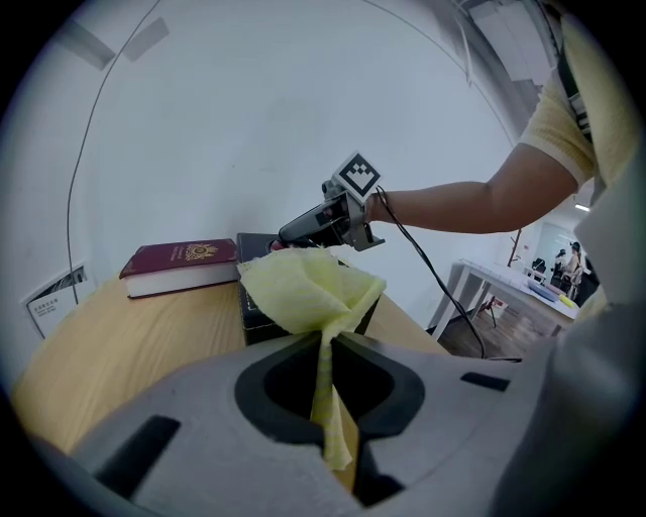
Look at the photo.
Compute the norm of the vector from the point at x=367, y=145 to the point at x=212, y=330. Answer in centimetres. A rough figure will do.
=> Approximately 67 cm.
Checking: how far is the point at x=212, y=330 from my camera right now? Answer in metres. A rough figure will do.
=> Approximately 0.16 m.
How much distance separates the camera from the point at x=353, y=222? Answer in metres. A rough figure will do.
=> Approximately 0.23 m.
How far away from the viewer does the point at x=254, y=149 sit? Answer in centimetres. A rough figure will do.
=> Approximately 39 cm.
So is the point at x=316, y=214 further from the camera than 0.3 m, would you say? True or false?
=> False.
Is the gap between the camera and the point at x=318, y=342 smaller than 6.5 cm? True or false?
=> False.
